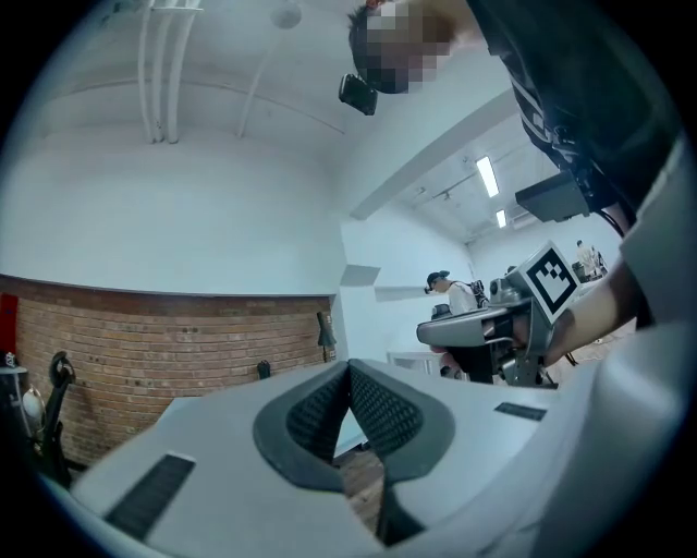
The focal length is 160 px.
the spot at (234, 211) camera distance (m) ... 1.1
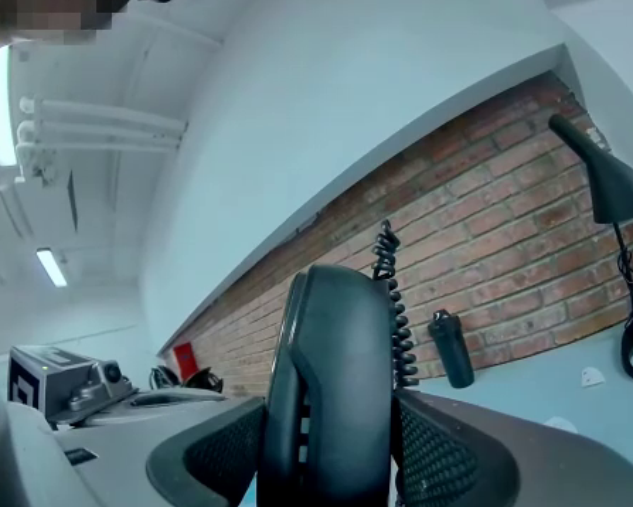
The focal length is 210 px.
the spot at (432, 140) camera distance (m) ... 0.5
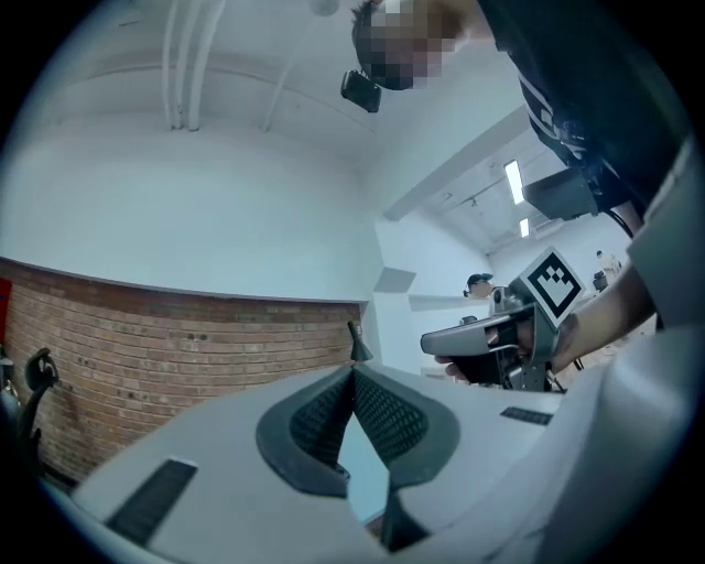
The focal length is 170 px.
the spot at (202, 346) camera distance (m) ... 0.7
